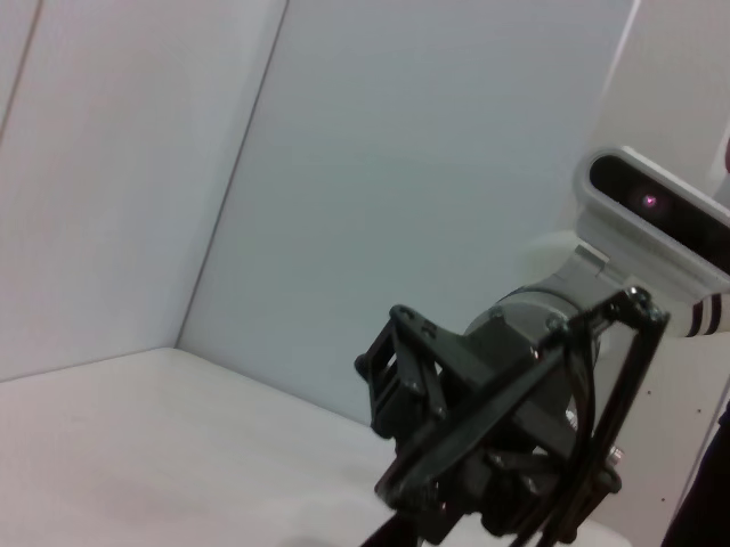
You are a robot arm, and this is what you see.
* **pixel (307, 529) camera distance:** 21.1 in.
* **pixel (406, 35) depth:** 32.0 in.
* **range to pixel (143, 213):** 28.1 in.
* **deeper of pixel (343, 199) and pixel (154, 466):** Pixel (343, 199).
